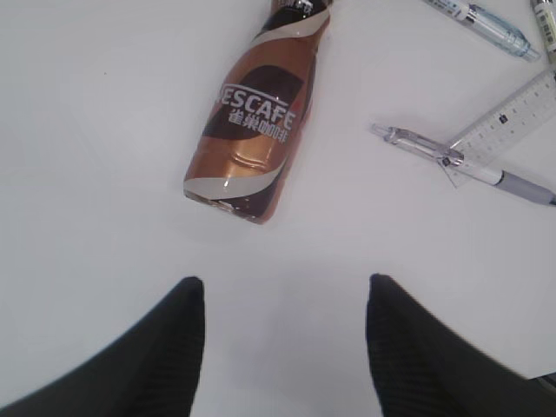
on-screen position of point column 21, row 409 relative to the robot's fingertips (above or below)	below
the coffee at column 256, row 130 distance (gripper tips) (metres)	0.13
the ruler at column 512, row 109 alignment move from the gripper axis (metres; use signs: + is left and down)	[-0.16, -0.02]
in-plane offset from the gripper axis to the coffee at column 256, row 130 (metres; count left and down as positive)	[0.02, -0.02]
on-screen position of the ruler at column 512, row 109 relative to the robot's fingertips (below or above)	above
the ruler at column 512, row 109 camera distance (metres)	0.30
